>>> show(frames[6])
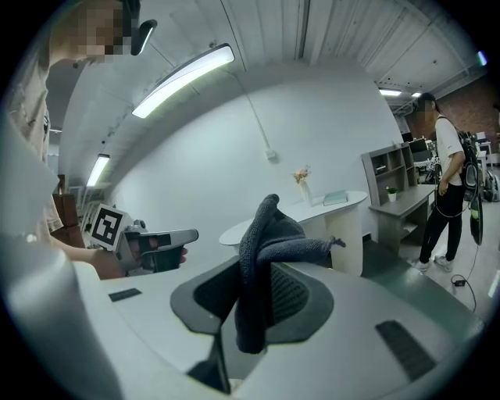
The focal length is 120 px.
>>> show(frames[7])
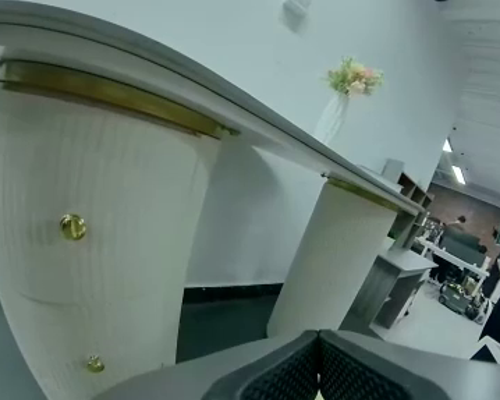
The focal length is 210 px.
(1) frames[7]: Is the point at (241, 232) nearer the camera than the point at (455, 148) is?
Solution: yes
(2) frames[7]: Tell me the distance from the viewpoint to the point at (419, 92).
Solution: Maybe 1.10 m.
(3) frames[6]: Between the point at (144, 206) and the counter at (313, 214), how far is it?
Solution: roughly 2.35 m
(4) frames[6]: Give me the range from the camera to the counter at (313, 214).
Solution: It's roughly 0.70 m from the lens.
